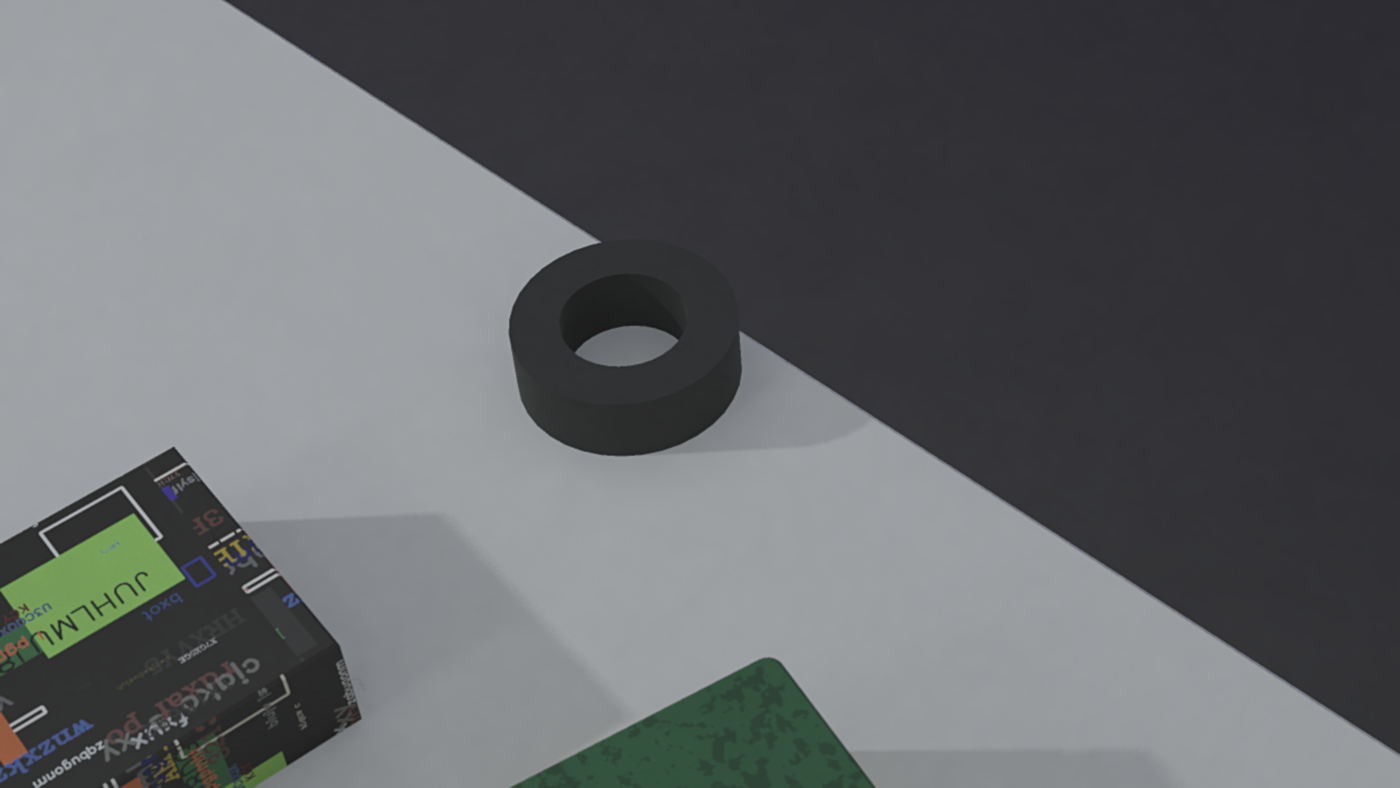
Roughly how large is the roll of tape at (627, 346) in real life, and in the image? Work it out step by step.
Real size ≈ 5.6 cm
Edge pixels: (512, 355), (739, 339)
Size in pixels = √((739 − 512)² + (355 − 339)²) = 228 px
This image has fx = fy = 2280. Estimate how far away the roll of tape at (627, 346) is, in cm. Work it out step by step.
Distance = focal length × real size ÷ size in pixels = 2280 × 5.6 ÷ 228 = 56.0 cm
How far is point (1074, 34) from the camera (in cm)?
197.1
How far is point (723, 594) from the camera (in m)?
0.529
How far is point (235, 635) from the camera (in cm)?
49.2
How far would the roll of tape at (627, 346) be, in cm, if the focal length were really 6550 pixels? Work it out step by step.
Distance = focal length × real size ÷ size in pixels = 6550 × 5.6 ÷ 228 = 160.9 cm
